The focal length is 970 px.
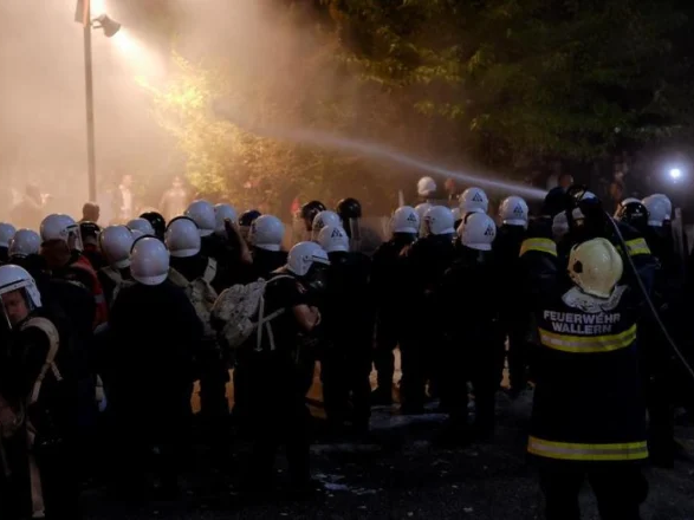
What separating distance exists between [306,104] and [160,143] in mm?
7571

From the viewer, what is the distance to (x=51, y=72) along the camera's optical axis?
89.8 ft

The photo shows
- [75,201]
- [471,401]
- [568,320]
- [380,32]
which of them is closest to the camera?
[568,320]

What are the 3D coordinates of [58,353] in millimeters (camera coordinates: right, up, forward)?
(-1640, -534, 5523)

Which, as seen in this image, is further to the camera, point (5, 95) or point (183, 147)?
point (5, 95)

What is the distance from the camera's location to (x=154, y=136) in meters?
26.1

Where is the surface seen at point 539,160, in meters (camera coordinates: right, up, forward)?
(3.97, 2.06, 19.88)

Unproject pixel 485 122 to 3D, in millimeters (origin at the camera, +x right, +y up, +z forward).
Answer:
(2599, 2588, 18158)

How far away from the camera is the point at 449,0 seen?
18.0 metres

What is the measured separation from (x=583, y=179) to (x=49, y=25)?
1555 centimetres

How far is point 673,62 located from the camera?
21.6m

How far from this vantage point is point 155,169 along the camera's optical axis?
84.3 ft

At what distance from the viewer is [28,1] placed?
87.9 feet

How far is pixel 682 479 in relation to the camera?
7.36 metres

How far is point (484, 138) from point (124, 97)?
11.3 meters

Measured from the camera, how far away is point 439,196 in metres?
19.9

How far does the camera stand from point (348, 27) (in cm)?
1936

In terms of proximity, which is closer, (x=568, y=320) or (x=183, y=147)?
(x=568, y=320)

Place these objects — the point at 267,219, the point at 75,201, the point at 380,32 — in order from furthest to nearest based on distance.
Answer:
the point at 75,201, the point at 380,32, the point at 267,219

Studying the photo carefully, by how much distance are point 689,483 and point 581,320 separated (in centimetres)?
308

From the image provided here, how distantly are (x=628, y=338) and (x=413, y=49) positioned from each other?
14.1 meters

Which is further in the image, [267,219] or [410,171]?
[410,171]

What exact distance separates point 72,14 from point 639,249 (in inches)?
890
